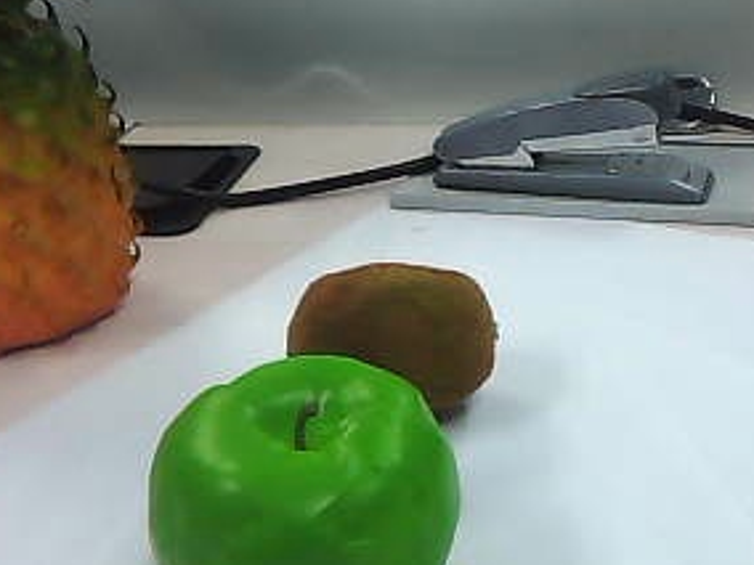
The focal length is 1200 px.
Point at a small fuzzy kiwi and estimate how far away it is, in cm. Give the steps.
Position in the image: (394, 335)
Endpoints: (308, 284), (491, 363)
Apparent size = sqrt((491 - 308)^2 + (363 - 284)^2) = 199 px
Real size ≈ 6.7 cm
Depth = focal length * real size / apparent size = 1200 * 6.7 / 199 = 40.4 cm
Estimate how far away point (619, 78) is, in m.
0.588
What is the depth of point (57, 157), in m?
0.452
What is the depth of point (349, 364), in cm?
32.8
